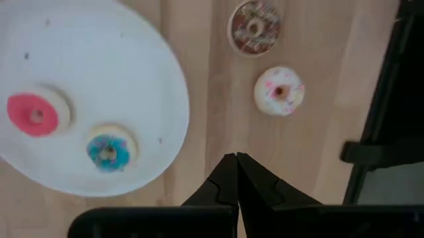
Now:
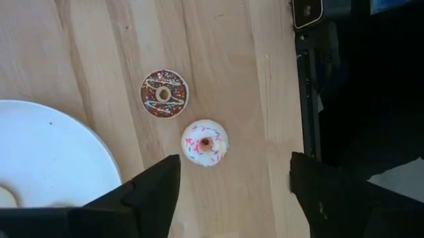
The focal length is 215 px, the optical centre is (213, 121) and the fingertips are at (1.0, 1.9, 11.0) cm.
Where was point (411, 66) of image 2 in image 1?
out of view
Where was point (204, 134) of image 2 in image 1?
[286, 81]
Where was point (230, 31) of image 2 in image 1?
out of view
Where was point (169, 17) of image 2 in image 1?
out of view
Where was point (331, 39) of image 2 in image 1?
out of view
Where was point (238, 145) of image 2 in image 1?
[307, 103]
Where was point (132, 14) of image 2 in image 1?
out of view
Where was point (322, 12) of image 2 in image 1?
out of view
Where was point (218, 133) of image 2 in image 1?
[300, 84]
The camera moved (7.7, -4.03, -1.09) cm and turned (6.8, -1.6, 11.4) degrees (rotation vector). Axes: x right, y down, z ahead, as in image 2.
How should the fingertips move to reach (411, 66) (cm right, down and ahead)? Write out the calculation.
In image 1: out of view, so can't triangulate
Estimated depth: about 23.9 cm
Right of the camera: about 22.2 cm
Down from the camera: about -6.2 cm
From the fingertips = (right, down, depth) - fingertips = (22.2, -6.2, 23.9) - (1.0, 1.9, 11.0) = (21.2, -8.1, 12.9) cm
Between the fingers? no
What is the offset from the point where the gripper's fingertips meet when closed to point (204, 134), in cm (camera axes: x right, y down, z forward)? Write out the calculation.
In image 1: (286, 81)
Lens distortion: small
Corrected for the turn = (286, 81) rotated by (-6.8, 1.6, -11.4) degrees = (285, 93)
Shift in x = 285 - 204 = 81 px
Pixels from centre = 285 - 213 = 72 px
Depth = (focal length * move right - pixels from centre * move ahead) / shift = (215 * 7.7 - 72 * (-1.09)) / 81 = (1655.5 - (-78.48)) / 81 = 1733.98 / 81 = 21.4 cm
Right of the camera = (x - centre x) * depth / focal length = (204 - 213) * 21.4 / 215 = -0.9 cm
Down from the camera = (y - centre y) * depth / focal length = (134 - 121) * 21.4 / 215 = 1.3 cm
From the fingertips = (right, down, depth) - fingertips = (-0.9, 1.3, 21.4) - (1.0, 1.9, 11.0) = (-1.9, -0.6, 10.4) cm
Between the fingers? no
